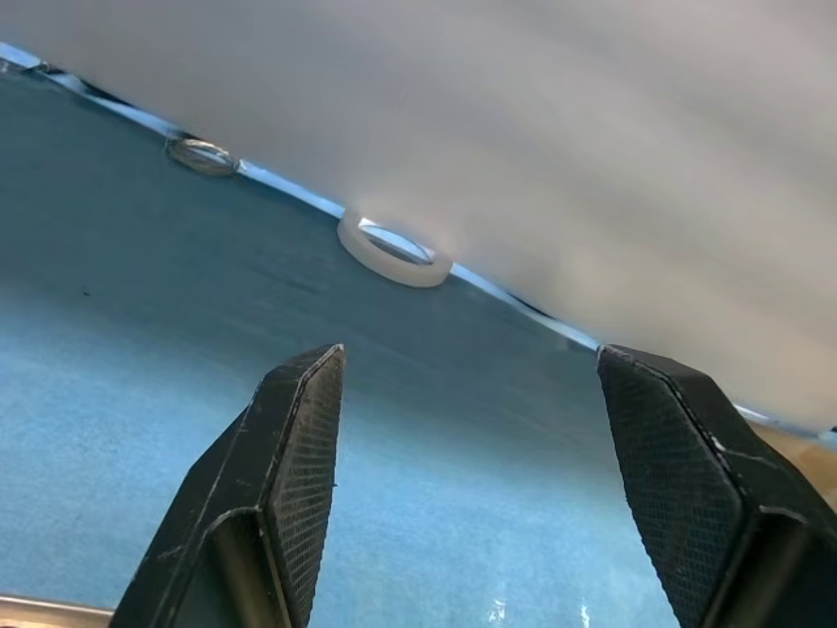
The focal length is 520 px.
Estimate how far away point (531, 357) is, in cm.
39.6
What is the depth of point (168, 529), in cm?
6.1
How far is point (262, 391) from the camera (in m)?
0.08
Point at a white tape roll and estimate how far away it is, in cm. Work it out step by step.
Position in the image: (416, 275)
Opposite edges: (338, 228), (442, 280)
Apparent span = sqrt((442 - 338)^2 + (280 - 228)^2) = 116 px
Actual span ≈ 9.2 cm
Distance from the camera = focal length * actual span / apparent span = 520 * 9.2 / 116 = 41.2 cm
